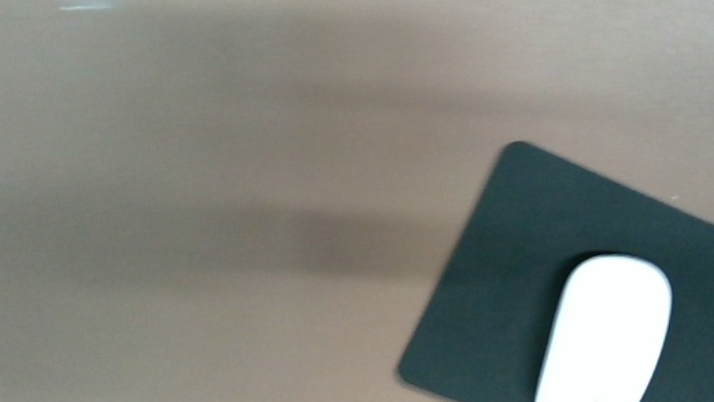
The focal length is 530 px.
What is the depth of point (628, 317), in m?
0.28
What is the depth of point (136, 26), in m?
0.25
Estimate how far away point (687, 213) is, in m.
0.28
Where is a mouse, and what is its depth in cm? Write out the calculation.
Location: (605, 340)
Edge pixels: (552, 330), (658, 358)
Apparent size = √((658 - 552)² + (358 - 330)²) = 110 px
True size ≈ 6.0 cm
Depth = focal length × true size / apparent size = 530 × 6.0 / 110 = 28.9 cm
